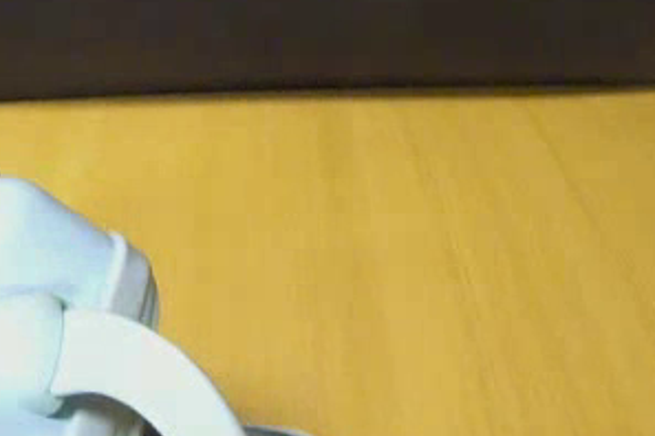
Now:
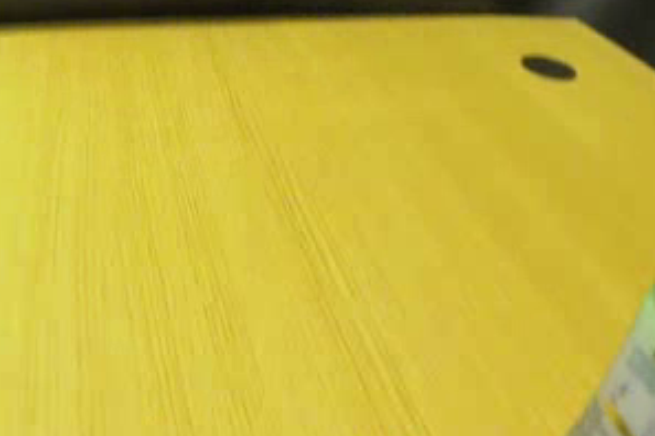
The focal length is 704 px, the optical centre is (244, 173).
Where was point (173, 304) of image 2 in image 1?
[600, 386]
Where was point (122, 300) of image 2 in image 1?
[567, 384]
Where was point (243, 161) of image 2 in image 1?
[610, 253]
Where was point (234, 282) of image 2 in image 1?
[633, 366]
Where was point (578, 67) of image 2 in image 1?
out of view
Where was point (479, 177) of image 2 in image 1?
out of view
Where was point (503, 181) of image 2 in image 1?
out of view
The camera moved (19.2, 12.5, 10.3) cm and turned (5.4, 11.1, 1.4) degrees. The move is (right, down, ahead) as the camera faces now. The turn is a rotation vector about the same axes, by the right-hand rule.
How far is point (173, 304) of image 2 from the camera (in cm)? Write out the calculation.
In image 1: (600, 386)
Lens distortion: too large to triangulate
Estimated depth ≈ 32.5 cm
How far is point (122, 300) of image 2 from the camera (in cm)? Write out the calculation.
In image 1: (567, 384)
Lens distortion: too large to triangulate
Estimated depth ≈ 32.5 cm
